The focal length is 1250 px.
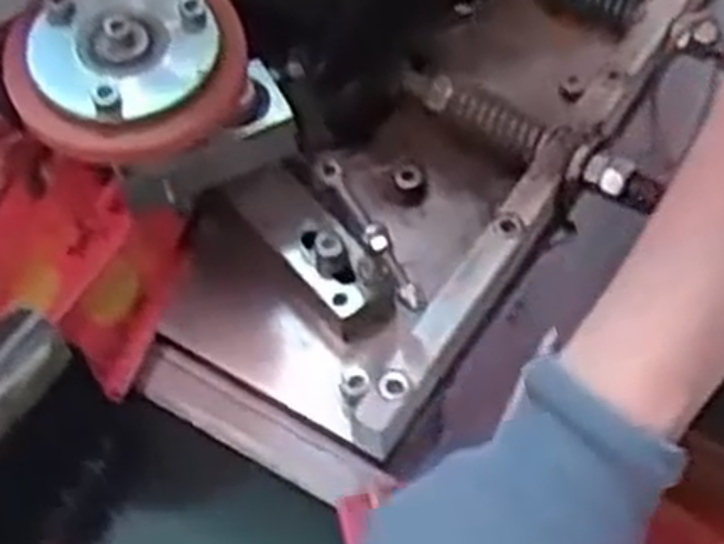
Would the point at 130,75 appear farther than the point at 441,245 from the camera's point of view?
No

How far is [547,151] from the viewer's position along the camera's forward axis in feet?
1.771

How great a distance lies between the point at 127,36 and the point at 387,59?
151 mm

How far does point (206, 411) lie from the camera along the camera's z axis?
20.38 inches

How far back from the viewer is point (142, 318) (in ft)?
1.769

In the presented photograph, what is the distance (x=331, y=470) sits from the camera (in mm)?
504

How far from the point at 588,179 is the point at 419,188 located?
0.249ft

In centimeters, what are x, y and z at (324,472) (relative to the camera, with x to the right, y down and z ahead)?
(-1.5, 8.1, 50.4)

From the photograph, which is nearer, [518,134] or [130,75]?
[130,75]

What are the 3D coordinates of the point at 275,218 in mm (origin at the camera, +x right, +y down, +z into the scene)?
(-37, -23, 540)

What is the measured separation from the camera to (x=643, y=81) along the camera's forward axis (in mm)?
577

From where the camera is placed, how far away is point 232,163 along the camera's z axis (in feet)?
1.688

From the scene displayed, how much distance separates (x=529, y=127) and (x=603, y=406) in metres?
0.218

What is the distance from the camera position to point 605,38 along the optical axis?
0.589 m

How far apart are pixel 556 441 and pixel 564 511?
2.1 cm

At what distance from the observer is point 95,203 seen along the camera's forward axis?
1.759 ft

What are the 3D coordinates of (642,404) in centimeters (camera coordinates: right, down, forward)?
(8.2, 3.9, 36.0)

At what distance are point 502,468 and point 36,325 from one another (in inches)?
7.38

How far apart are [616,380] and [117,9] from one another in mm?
227

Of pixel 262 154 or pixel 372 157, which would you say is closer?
pixel 262 154

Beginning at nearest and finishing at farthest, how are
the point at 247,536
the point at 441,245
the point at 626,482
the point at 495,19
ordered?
the point at 626,482, the point at 247,536, the point at 441,245, the point at 495,19

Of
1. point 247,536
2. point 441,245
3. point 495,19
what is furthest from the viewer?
point 495,19

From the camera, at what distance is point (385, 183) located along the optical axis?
1.896 feet
